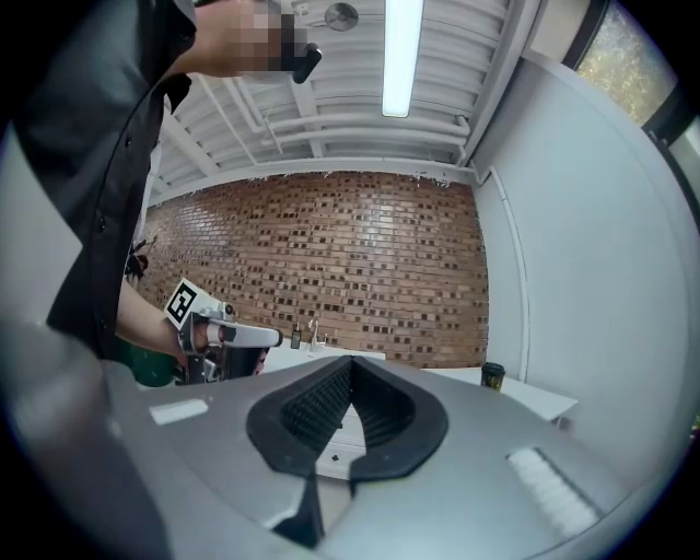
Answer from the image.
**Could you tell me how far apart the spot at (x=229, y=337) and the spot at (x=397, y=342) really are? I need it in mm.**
1130

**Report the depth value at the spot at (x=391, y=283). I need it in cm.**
122.8

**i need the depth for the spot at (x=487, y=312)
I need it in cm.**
110.5

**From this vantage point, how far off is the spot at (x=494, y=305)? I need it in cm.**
103.9

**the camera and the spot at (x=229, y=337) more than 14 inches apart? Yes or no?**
No

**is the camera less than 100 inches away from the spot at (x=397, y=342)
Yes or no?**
Yes

